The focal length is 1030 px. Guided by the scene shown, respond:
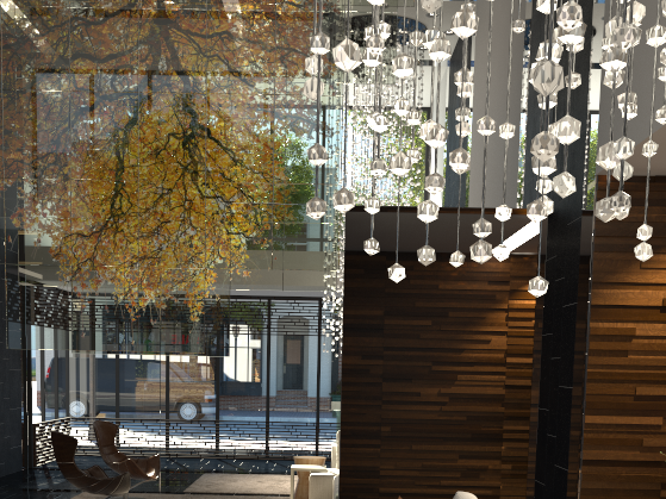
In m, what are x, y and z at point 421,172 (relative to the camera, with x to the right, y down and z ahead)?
(0.66, -0.55, 8.12)

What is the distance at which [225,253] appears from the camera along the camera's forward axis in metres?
7.12

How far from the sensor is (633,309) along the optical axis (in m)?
6.64

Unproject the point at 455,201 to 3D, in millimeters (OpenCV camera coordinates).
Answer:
(924, -337, 8096)

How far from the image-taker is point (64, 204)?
7.15m

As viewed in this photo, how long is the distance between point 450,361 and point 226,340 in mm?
3573

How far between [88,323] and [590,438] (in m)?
3.43

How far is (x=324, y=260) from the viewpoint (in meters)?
7.12

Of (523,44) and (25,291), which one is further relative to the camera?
(523,44)

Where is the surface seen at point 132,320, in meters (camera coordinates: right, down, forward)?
(-1.36, 0.48, 7.06)

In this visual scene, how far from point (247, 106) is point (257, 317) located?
1.61 meters

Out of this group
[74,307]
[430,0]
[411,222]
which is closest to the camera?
[430,0]

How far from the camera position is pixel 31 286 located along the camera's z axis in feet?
23.2

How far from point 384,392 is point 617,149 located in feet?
30.0

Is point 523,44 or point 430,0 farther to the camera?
point 523,44

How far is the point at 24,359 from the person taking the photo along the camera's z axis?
7936 millimetres

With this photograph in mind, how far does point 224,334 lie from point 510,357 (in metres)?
3.99

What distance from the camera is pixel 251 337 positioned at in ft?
26.2

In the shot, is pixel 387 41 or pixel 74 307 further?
pixel 387 41

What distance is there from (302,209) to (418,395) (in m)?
4.24

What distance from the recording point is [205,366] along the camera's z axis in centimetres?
795

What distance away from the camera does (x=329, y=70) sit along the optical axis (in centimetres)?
726

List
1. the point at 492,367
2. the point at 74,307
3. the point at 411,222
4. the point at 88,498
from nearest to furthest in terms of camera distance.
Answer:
the point at 74,307
the point at 88,498
the point at 411,222
the point at 492,367
